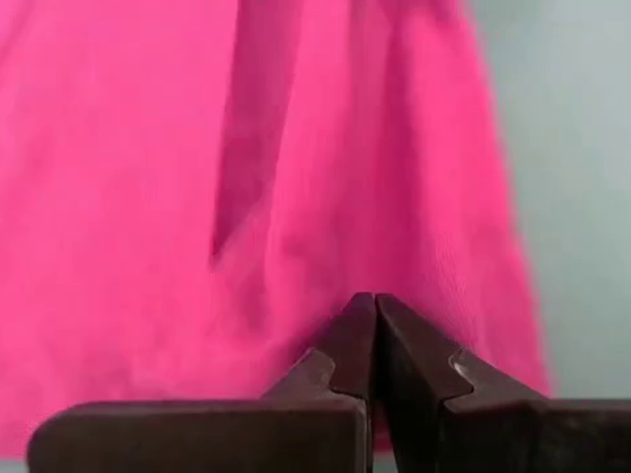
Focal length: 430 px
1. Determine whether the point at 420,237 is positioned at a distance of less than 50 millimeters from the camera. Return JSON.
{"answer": false}
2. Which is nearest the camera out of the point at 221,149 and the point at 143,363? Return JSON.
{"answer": "point at 143,363"}
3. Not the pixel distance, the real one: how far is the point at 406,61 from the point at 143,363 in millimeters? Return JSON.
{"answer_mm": 131}
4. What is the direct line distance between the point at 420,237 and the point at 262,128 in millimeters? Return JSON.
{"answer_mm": 69}
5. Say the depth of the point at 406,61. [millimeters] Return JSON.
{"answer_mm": 146}
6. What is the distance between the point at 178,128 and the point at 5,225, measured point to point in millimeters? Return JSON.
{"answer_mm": 67}
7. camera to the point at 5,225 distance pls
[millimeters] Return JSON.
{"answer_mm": 149}
